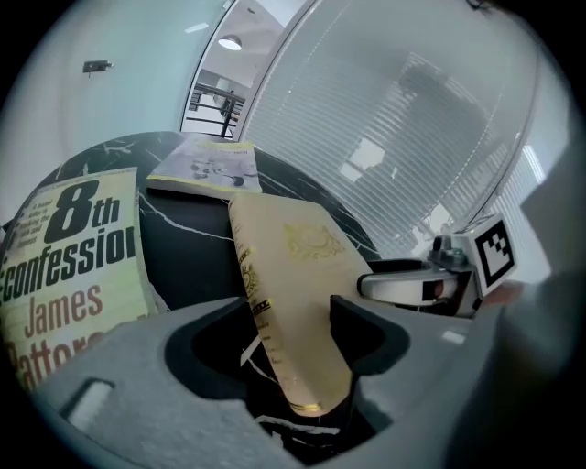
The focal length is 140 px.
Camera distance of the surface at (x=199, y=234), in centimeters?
14.8 centimeters
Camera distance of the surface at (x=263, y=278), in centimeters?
9.7 centimeters
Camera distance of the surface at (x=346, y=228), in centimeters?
35.3 centimeters
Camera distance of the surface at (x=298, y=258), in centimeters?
11.5 centimeters
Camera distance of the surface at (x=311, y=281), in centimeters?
10.8 centimeters
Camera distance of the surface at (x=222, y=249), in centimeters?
15.1 centimeters
